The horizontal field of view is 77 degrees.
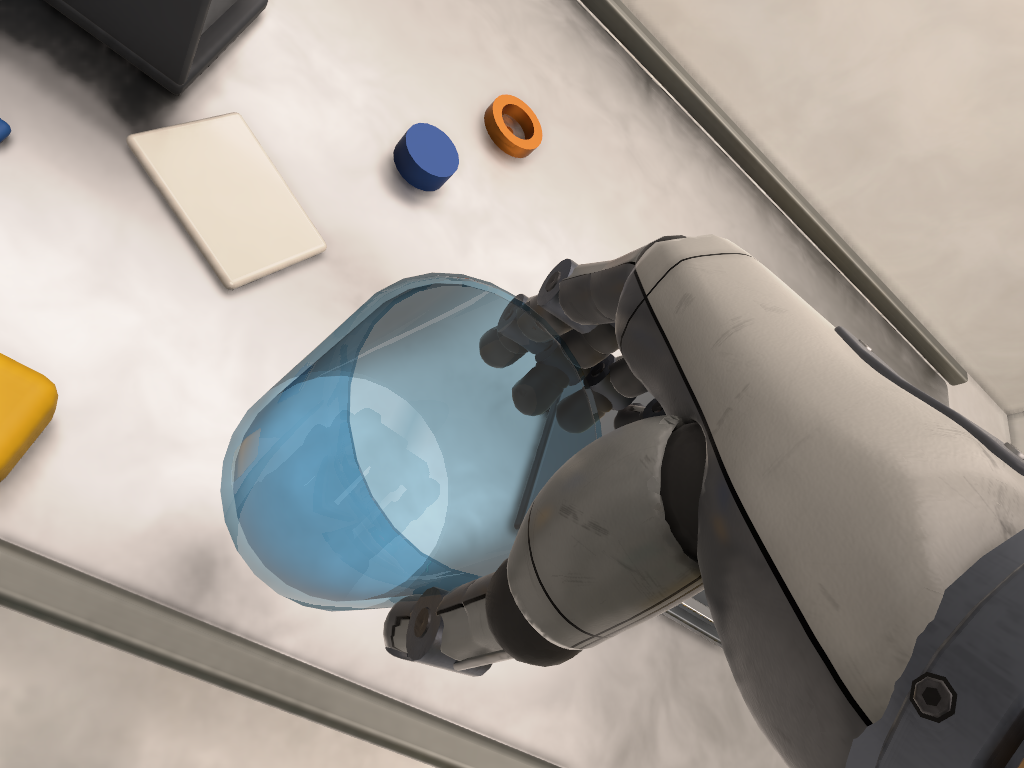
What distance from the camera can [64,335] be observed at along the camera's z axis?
31.6cm

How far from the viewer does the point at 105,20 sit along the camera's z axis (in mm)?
354

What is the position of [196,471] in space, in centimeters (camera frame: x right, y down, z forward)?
(-16.2, 4.5, 33.2)

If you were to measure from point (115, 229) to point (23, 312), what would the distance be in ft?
0.209

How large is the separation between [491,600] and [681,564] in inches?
1.75

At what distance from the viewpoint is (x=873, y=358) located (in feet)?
0.319

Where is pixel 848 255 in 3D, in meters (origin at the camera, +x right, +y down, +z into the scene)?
(0.440, -0.168, 0.847)

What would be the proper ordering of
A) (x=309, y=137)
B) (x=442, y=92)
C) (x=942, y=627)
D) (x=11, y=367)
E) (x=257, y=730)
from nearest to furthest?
(x=942, y=627), (x=11, y=367), (x=309, y=137), (x=442, y=92), (x=257, y=730)

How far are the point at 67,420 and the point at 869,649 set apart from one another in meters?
0.344

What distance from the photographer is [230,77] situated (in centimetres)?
41.3

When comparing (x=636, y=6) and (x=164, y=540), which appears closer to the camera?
(x=164, y=540)

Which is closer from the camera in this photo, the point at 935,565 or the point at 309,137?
the point at 935,565

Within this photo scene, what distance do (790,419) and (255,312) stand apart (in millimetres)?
349

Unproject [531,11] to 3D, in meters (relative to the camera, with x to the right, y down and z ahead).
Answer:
(0.019, -0.362, 0.630)

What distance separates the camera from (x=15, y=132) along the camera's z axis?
33.0cm

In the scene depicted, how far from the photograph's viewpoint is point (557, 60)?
2.070 feet

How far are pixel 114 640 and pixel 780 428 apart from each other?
0.295m

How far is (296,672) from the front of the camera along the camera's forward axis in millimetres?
309

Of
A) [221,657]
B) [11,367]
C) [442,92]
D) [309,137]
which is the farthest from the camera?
[442,92]

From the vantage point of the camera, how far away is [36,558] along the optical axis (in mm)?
266

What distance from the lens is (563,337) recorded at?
0.208 m

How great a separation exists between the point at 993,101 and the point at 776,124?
0.746m

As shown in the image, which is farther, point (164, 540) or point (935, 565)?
point (164, 540)
